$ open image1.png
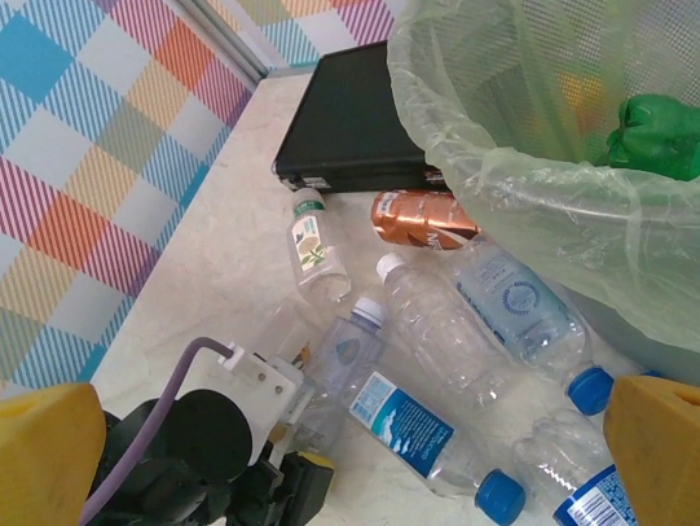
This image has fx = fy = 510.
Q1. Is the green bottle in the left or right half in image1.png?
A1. right

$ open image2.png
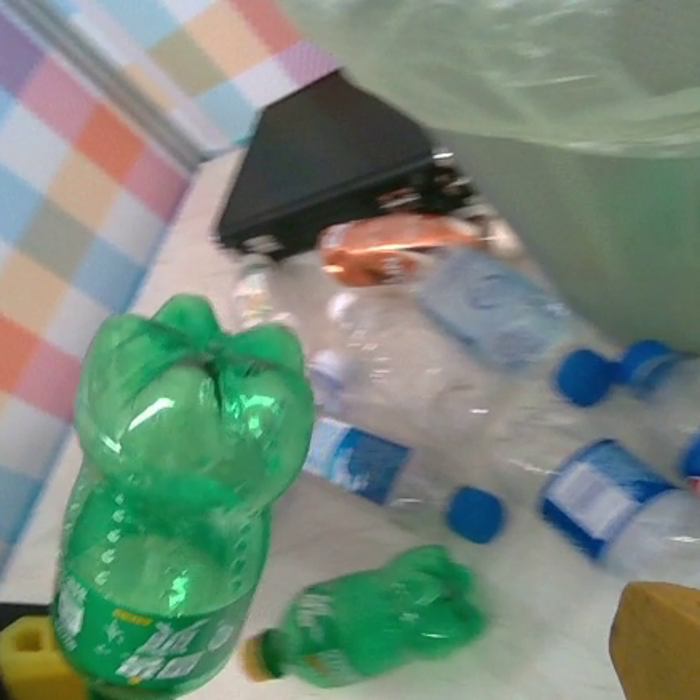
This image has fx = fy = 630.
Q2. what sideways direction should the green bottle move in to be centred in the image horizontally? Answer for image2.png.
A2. right

